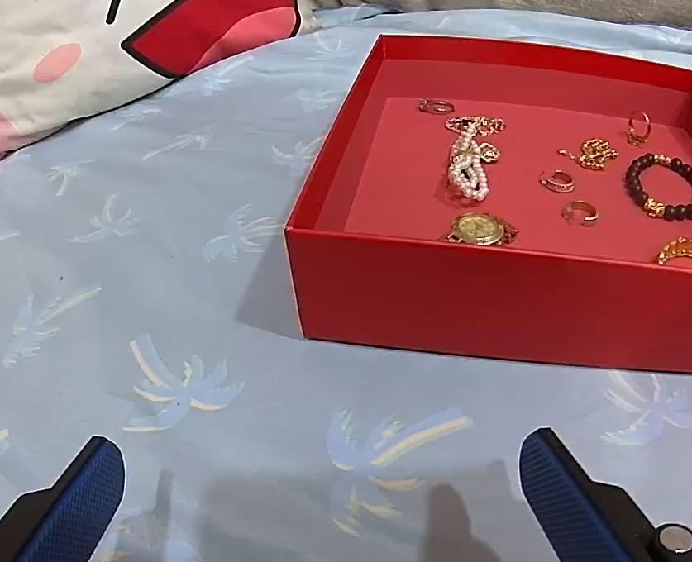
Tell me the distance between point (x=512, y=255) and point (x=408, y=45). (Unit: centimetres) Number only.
24.3

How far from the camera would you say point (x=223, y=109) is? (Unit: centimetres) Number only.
36.0

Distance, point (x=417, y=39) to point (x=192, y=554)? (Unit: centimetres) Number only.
32.9

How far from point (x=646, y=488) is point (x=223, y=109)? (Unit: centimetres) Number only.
35.3

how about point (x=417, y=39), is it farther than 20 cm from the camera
Yes.

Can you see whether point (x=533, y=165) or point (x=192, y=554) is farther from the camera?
point (x=533, y=165)

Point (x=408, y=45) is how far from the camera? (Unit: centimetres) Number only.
32.8

